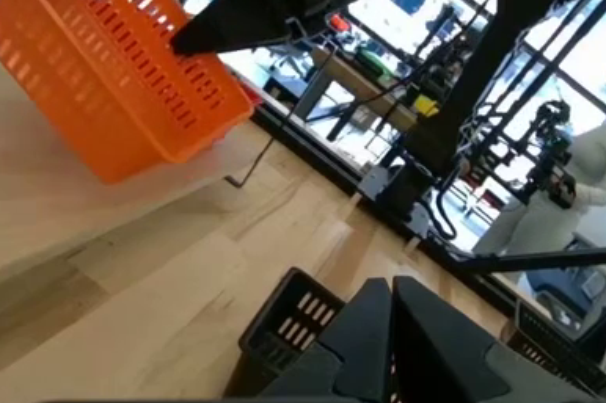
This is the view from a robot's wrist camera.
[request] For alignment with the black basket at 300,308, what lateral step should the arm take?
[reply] 0.042 metres to the left
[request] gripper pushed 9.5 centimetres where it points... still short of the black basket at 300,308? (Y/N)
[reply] Y
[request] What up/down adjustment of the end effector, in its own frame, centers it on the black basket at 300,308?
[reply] 0.140 metres down
